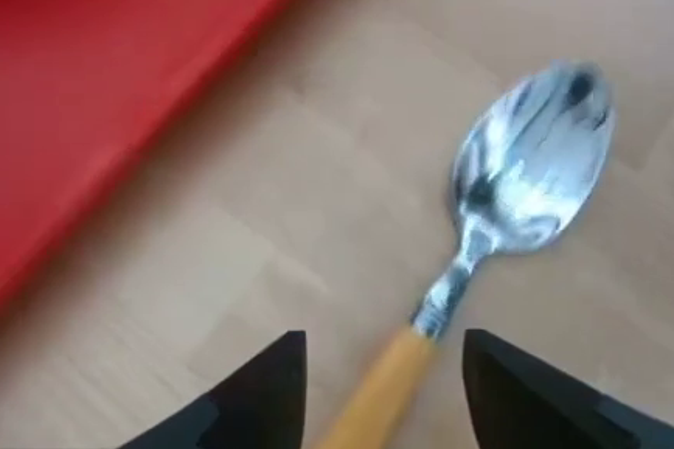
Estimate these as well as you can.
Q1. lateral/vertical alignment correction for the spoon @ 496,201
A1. Right: 3.7 centimetres, up: 2.0 centimetres.

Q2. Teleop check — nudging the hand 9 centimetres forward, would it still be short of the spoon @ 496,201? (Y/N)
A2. N.

